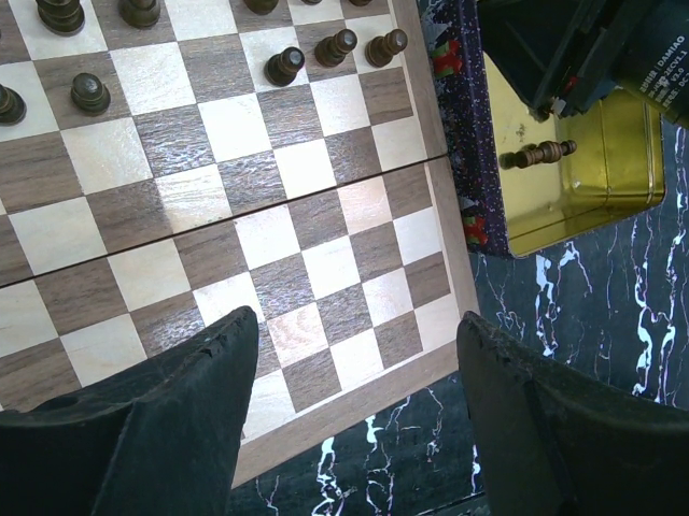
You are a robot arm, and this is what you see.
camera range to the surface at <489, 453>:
108 millimetres
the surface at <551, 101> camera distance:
260 millimetres
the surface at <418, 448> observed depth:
342 millimetres
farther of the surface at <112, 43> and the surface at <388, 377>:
The surface at <388, 377>
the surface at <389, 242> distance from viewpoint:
285 millimetres
